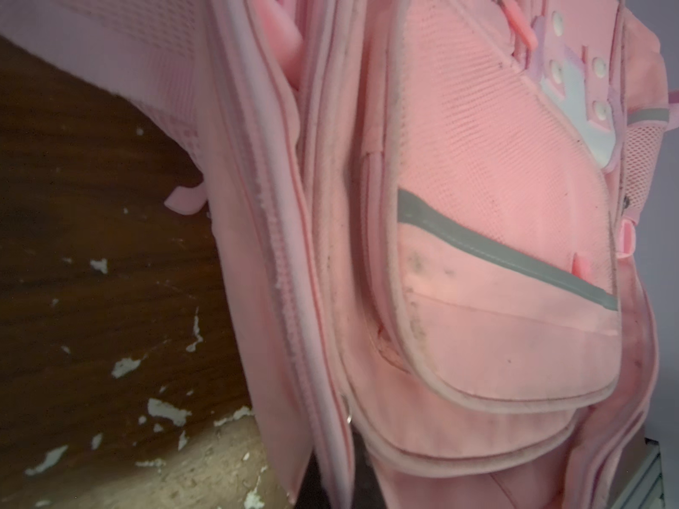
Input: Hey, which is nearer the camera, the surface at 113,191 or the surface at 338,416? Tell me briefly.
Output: The surface at 338,416 is nearer.
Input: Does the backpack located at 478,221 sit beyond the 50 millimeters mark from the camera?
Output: yes
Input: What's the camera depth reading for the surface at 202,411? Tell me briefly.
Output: Close to 120 millimeters.
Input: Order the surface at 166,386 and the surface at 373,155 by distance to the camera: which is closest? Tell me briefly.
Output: That's the surface at 373,155.
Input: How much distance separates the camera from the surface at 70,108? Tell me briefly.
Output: Roughly 102 millimeters.
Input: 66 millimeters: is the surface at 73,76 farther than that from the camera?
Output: yes
